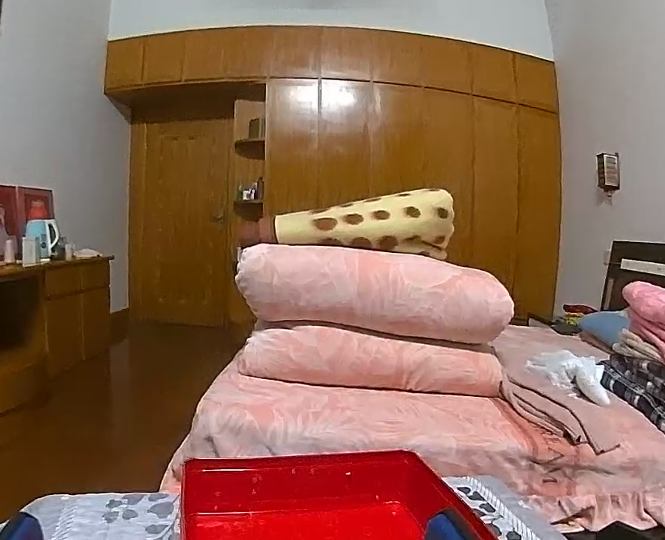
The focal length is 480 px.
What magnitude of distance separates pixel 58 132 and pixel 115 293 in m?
1.487

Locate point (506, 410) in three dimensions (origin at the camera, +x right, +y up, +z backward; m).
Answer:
(0.412, -0.299, -1.023)

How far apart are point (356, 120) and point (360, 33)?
752 mm

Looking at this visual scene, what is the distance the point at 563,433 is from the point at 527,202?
9.633 feet

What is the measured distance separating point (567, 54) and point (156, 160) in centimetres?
357.4

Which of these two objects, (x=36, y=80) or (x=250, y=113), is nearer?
(x=36, y=80)

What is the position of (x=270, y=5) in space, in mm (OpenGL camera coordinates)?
(-369, 2159, -3424)

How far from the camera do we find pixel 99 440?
5.066ft

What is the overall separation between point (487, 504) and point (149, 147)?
4084 millimetres

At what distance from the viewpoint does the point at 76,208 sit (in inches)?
120.72

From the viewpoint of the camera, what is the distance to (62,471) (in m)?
1.283

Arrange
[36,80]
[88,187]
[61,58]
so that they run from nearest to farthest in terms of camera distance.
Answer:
[36,80] → [61,58] → [88,187]

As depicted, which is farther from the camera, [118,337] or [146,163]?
[146,163]

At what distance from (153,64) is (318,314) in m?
3.235

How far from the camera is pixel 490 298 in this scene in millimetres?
1075

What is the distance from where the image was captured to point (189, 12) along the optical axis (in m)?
3.410

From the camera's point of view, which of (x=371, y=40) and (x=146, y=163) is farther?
(x=146, y=163)

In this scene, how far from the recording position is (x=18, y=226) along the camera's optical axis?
7.793 ft

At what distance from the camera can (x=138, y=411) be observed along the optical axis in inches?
74.94

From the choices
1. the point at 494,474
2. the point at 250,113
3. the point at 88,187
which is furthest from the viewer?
the point at 250,113

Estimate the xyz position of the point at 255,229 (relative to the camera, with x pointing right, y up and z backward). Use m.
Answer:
(-0.181, 0.100, -1.146)

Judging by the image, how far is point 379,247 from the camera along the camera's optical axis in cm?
112.8

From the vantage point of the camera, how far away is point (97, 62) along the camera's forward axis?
3.256 metres
